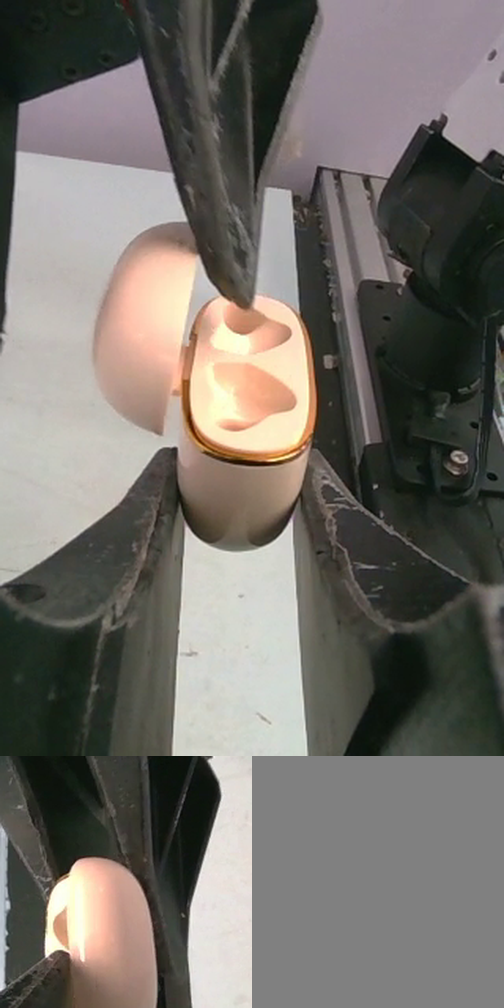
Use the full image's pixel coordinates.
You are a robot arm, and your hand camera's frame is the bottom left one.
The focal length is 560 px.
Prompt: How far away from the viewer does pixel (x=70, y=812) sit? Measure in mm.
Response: Maybe 199 mm.

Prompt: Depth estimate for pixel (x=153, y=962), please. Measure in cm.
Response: That's 15.6 cm.

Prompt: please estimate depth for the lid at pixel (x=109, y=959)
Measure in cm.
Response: Somewhere near 14.5 cm.

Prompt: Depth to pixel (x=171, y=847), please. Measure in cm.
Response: Around 19.0 cm.

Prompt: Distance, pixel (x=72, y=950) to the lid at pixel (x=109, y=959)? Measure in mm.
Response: Around 11 mm.

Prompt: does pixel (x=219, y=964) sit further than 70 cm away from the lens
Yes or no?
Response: no

